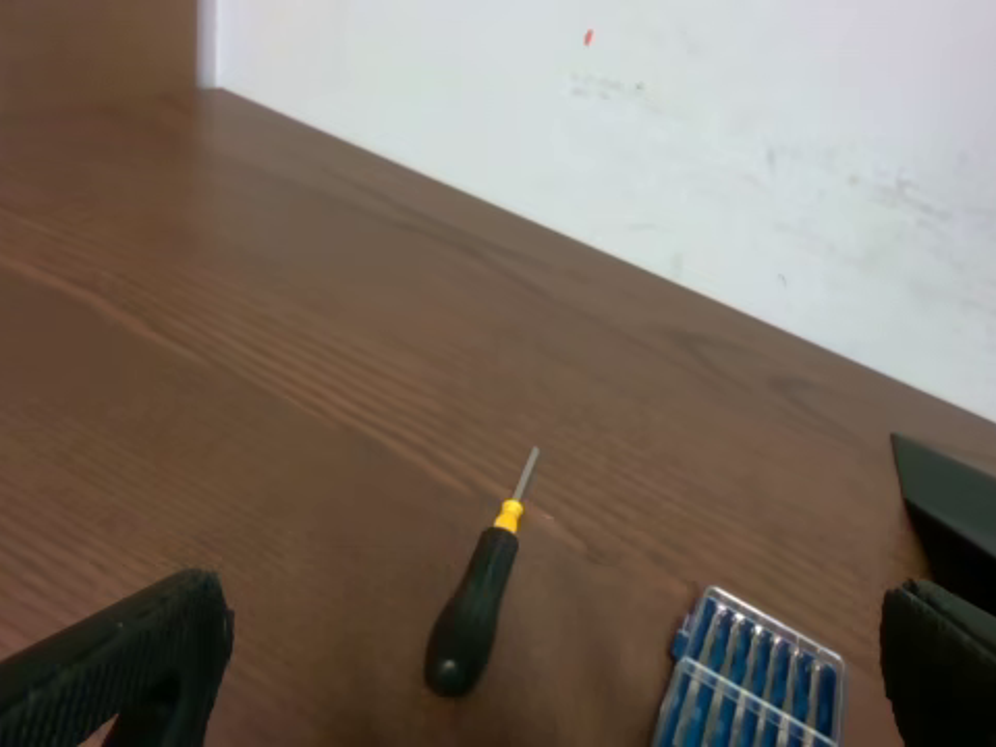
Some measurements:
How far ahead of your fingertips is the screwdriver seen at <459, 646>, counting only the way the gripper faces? 0.109 meters along the approach axis.
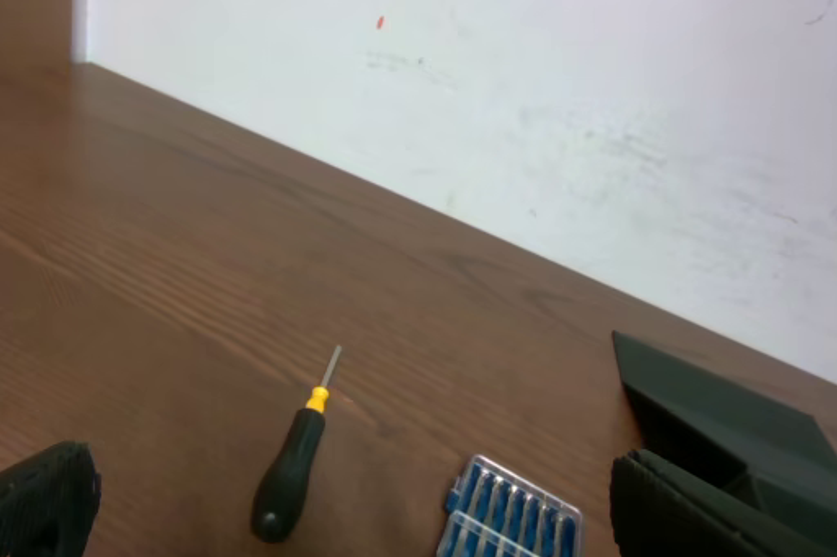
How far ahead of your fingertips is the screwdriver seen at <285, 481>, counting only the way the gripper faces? 0.120 meters along the approach axis.
